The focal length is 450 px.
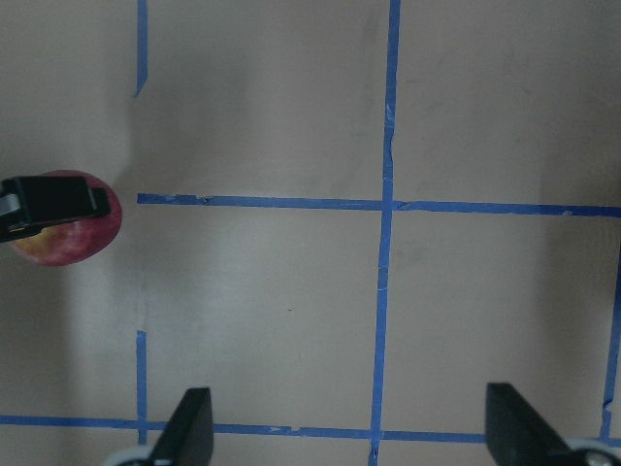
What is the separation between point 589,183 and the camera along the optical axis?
440 millimetres

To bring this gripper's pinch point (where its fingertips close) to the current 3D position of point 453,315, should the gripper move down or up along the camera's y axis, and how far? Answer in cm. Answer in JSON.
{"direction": "down", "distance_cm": 2.5}

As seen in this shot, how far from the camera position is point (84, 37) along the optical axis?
43.6cm

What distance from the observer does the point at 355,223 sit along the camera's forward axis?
0.45 meters

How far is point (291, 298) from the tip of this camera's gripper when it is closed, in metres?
0.30

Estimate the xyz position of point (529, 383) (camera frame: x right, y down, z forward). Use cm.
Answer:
(22.2, 15.5, 46.2)

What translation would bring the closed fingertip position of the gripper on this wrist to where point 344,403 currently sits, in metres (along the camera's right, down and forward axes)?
(0.022, 0.119, 0.307)

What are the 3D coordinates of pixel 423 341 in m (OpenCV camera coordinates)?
(0.113, 0.110, 0.459)

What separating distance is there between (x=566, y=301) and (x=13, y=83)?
59.1 cm

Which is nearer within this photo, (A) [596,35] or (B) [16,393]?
(A) [596,35]

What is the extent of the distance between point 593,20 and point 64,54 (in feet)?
1.67

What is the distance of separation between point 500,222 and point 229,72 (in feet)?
0.99

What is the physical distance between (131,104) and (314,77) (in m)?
0.18

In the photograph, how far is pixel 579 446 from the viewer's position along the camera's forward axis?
466mm

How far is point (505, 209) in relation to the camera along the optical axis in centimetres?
44.4

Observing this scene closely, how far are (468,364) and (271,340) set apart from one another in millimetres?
203

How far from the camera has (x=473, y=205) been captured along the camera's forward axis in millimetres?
445

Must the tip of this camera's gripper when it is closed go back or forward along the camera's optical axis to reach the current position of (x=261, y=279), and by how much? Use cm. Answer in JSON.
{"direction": "forward", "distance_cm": 29.6}

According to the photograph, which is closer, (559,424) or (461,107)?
(461,107)

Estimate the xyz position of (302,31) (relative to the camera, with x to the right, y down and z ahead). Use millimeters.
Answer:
(-10, -193, 432)

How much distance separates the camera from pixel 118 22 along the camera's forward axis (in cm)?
43.4

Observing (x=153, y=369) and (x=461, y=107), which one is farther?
(x=153, y=369)

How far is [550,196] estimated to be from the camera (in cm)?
44.2

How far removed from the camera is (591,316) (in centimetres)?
45.3

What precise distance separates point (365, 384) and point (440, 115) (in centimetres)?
28.1
